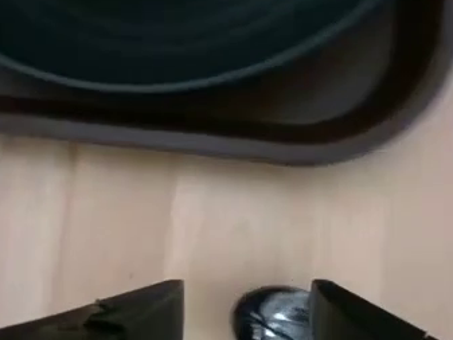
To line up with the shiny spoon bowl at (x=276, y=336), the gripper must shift right.
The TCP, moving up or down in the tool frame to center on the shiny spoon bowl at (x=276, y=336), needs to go 4 cm down.
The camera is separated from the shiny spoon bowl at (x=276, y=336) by 16 cm.
